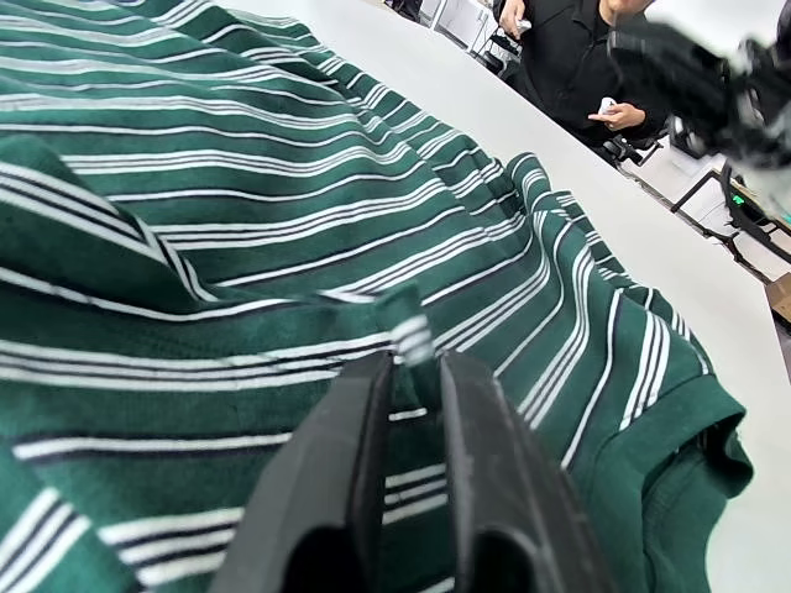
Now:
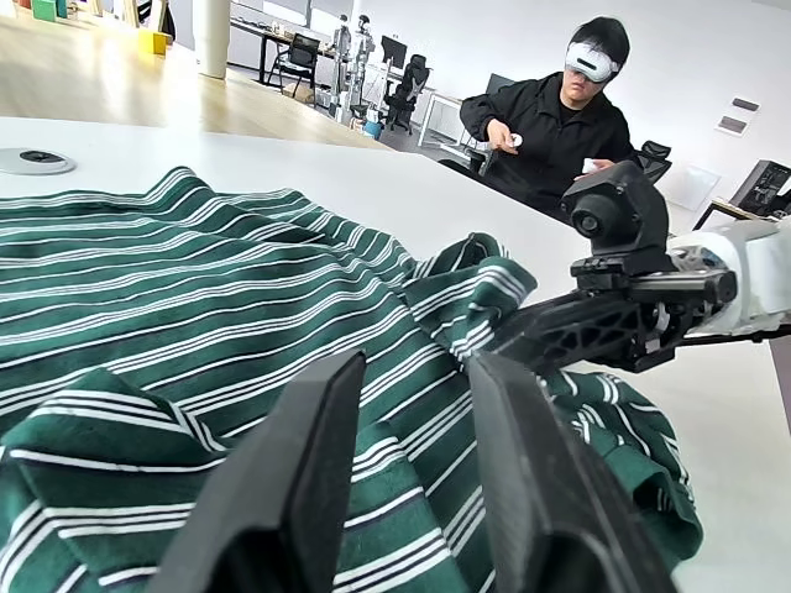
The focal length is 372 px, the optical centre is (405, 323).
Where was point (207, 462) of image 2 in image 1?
[191, 312]
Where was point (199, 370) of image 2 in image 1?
[177, 194]
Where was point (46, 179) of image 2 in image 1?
out of view
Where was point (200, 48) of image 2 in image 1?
out of view
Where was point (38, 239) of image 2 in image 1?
out of view
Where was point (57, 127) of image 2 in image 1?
out of view
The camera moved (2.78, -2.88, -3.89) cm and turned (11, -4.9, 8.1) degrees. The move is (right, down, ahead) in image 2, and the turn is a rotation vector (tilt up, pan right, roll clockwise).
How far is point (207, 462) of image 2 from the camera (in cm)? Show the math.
In image 1: (191, 312)
Lens distortion: small
With the camera's turn undone = (191, 312) rotated by (-11, 4.9, -8.1) degrees = (233, 410)
Disparity in y = 410 − 462 = -52 px
Pixels from centre = 410 − 323 = 87 px
Depth = (focal length × move down − pixels from centre × move ahead) ÷ disparity = (372 × (-2.88) − 87 × (-3.89)) ÷ (-52) = (-1071.36 − (-338.43)) ÷ (-52) = -732.93 ÷ (-52) = 14.1 cm
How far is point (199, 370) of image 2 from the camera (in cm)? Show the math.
In image 1: (177, 194)
Lens distortion: small
With the camera's turn undone = (177, 194) rotated by (-11, 4.9, -8.1) degrees = (216, 302)
Disparity in y = 302 − 370 = -68 px
Pixels from centre = 302 − 323 = -21 px
Depth = (focal length × move down − pixels from centre × move ahead) ÷ disparity = (372 × (-2.88) − (-21) × (-3.89)) ÷ (-68) = (-1071.36 − 81.69) ÷ (-68) = -1153.05 ÷ (-68) = 17.0 cm
